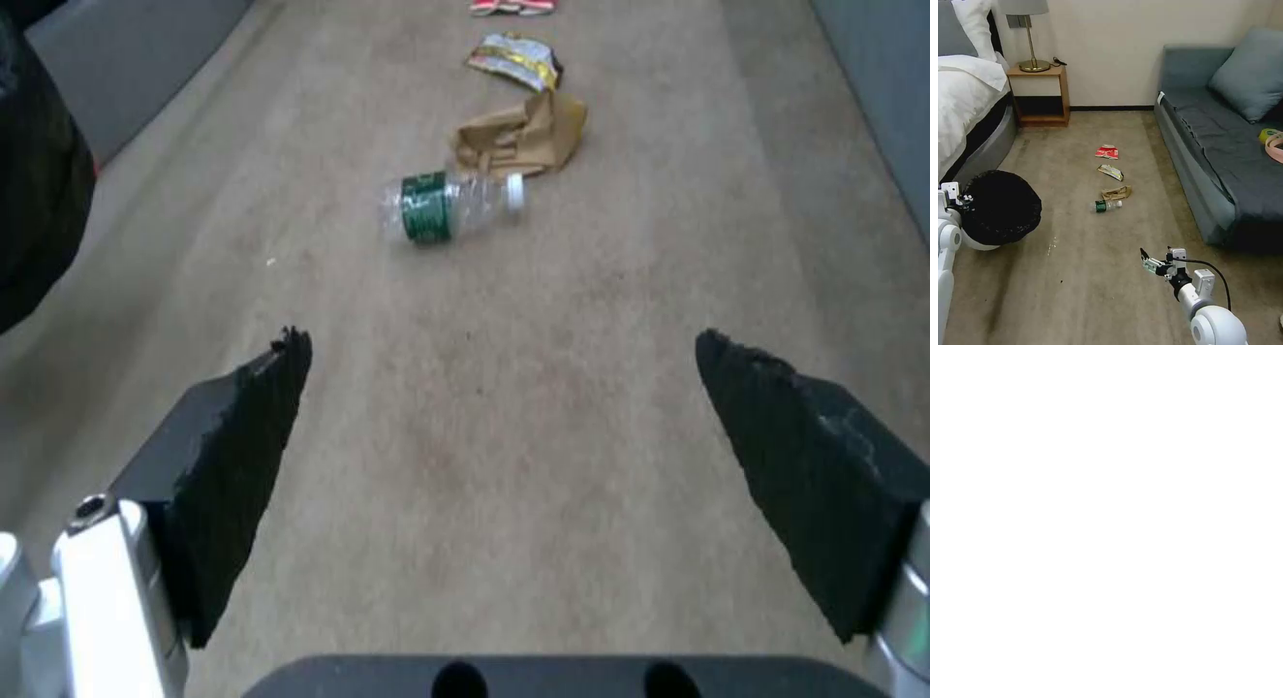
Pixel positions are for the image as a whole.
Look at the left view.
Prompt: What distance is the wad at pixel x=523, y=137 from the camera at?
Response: 60.3 cm from the camera.

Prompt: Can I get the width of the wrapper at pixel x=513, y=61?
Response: That'd be about 6.7 cm.

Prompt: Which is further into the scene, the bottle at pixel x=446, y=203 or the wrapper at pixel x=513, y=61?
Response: The wrapper, it's more distant.

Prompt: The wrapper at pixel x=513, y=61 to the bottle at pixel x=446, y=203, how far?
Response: About 31.8 cm, straight-line.

